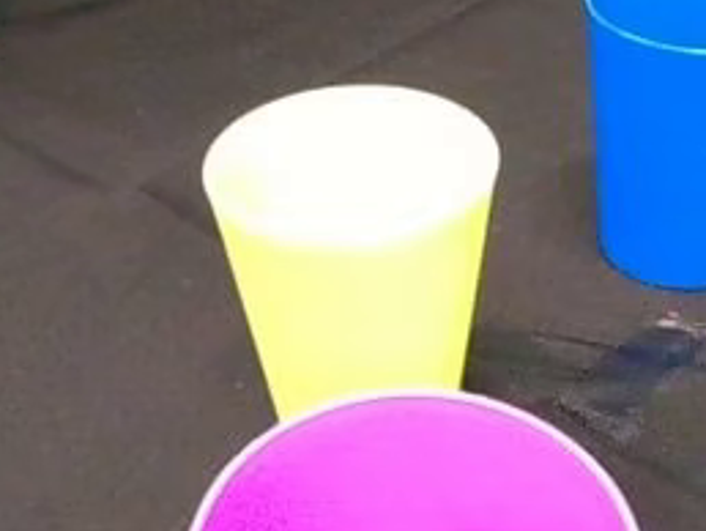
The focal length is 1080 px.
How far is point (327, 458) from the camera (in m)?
0.18
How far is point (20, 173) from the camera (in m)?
0.40
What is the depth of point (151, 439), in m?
0.28
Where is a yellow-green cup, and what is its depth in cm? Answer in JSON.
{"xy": [348, 192], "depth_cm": 26.2}
